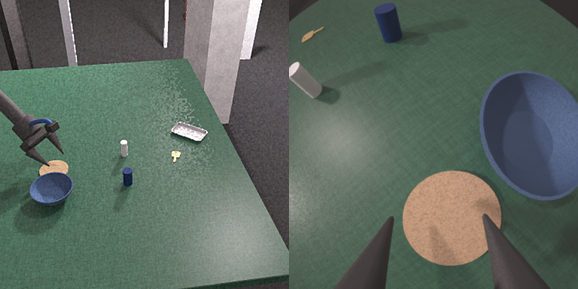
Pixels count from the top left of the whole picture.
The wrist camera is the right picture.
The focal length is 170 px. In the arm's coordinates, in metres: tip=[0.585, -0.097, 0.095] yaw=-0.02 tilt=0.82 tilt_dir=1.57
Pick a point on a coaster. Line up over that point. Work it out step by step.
Coaster: pixel (450, 217)
Spot straight below the gripper: (438, 212)
Error right in the image ≈ 0.010 m
Error up in the image ≈ -0.005 m
Image right, in the arm's axes = (cos(yaw), sin(yaw)) = (cos(-0.02), sin(-0.02)) = (1.000, -0.020)
Image up, in the arm's axes = (-sin(yaw), cos(yaw)) = (0.020, 1.000)
Move = error right × image right + error up × image up = 0.010 × (1.000, -0.020) + (-0.005) × (0.020, 1.000) = (0.010, -0.005) m
Target = tip + move = (0.585, -0.097) + (0.010, -0.005) = (0.595, -0.102) m
Length of the move = √(0.010² + (-0.005)²) = 0.011 m
Lined up to begin with (within 0.02 m)? 0.011 < 0.02, so yes
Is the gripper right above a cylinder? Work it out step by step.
Cylinder: pixel (304, 80)
Spot straight below the gripper: (438, 212)
Error right in the image ≈ -0.156 m
Error up in the image ≈ 0.139 m
Image right, in the arm's axes = (cos(yaw), sin(yaw)) = (cos(-0.02), sin(-0.02)) = (1.000, -0.020)
Image up, in the arm's axes = (-sin(yaw), cos(yaw)) = (0.020, 1.000)
Move = error right × image right + error up × image up = -0.156 × (1.000, -0.020) + 0.139 × (0.020, 1.000) = (-0.153, 0.142) m
Target = tip + move = (0.585, -0.097) + (-0.153, 0.142) = (0.432, 0.045) m
Length of the move = √((-0.153)² + 0.142²) = 0.209 m
Lined up (within 0.02 m)? 0.209 ≥ 0.02, so no
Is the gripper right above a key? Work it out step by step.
Key: pixel (310, 35)
Spot straight below the gripper: (438, 212)
Error right in the image ≈ -0.241 m
Error up in the image ≈ 0.293 m
Image right, in the arm's axes = (cos(yaw), sin(yaw)) = (cos(-0.02), sin(-0.02)) = (1.000, -0.020)
Image up, in the arm's axes = (-sin(yaw), cos(yaw)) = (0.020, 1.000)
Move = error right × image right + error up × image up = -0.241 × (1.000, -0.020) + 0.293 × (0.020, 1.000) = (-0.235, 0.298) m
Target = tip + move = (0.585, -0.097) + (-0.235, 0.298) = (0.350, 0.201) m
Length of the move = √((-0.235)² + 0.298²) = 0.380 m
Lined up (within 0.02 m)? 0.380 ≥ 0.02, so no
